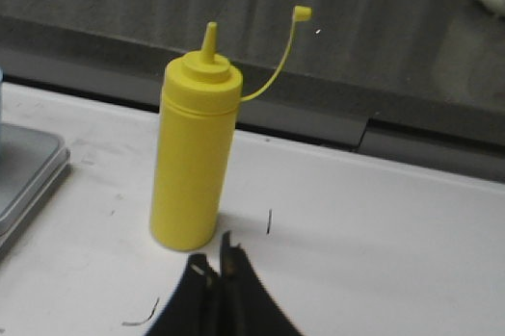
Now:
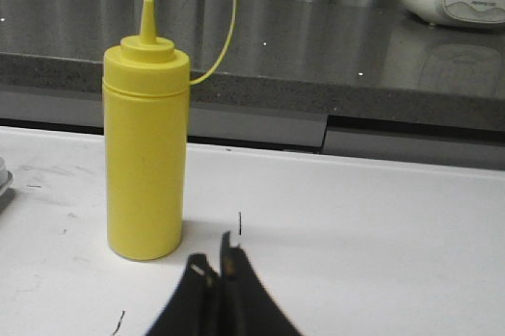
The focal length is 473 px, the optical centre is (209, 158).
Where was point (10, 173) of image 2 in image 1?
[68, 151]
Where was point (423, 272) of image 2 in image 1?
[433, 291]
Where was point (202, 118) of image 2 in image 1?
[247, 107]
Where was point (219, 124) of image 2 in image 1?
[262, 114]
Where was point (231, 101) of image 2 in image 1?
[276, 95]
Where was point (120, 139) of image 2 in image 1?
[171, 147]
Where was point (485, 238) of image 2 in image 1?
[500, 262]
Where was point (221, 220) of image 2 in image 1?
[252, 217]
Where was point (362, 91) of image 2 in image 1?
[407, 101]
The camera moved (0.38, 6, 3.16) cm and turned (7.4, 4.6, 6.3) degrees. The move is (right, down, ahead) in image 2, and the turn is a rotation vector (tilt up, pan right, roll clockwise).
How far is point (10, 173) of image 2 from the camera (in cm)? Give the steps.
Match in image 1: (68, 151)
Lens distortion: small
With the camera's turn undone = (68, 151) rotated by (-7.4, -4.6, -6.3) degrees = (28, 231)
Shift in y = 231 − 173 = 58 px
Pixels from centre = 231 − 158 = 73 px
Depth = (focal length × move down − pixels from centre × move ahead) / shift = (473 × 6 − 73 × 3.16) / 58 = (2838 − 230.68) / 58 = 2607.32 / 58 = 45.0 cm
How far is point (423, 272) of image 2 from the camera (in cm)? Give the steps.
Match in image 1: (433, 291)
Lens distortion: small
With the camera's turn undone = (433, 291) rotated by (-7.4, -4.6, -6.3) degrees = (413, 329)
Shift in y = 329 − 272 = 57 px
Pixels from centre = 329 − 158 = 171 px
Depth = (focal length × move down − pixels from centre × move ahead) / shift = (473 × 6 − 171 × 3.16) / 57 = (2838 − 540.36) / 57 = 2297.64 / 57 = 40.3 cm
